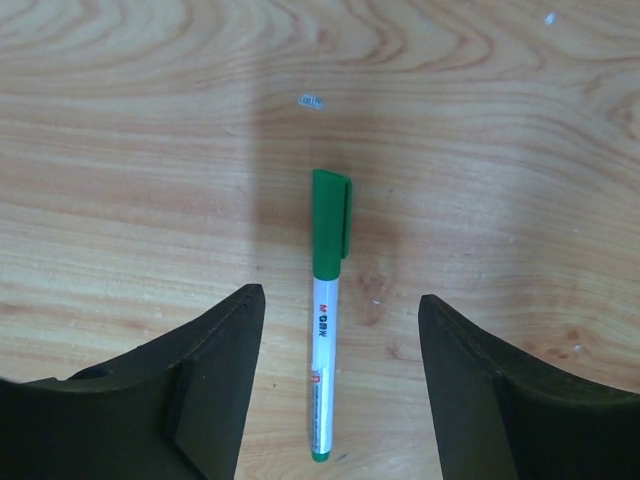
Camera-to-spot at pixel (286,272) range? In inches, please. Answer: The distance from the camera to the spot at pixel (286,272) is 7.0 in.
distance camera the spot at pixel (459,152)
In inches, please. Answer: Along the camera's viewing axis, the spot at pixel (459,152) is 6.1 in out.
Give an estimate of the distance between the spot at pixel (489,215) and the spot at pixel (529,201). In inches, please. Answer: The estimated distance from the spot at pixel (529,201) to the spot at pixel (489,215) is 0.6 in.
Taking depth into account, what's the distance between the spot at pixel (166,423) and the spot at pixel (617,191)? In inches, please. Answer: Straight-line distance, the spot at pixel (166,423) to the spot at pixel (617,191): 6.6 in.
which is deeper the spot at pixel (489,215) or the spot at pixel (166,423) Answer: When the spot at pixel (489,215) and the spot at pixel (166,423) are compared by camera distance, the farther is the spot at pixel (489,215).
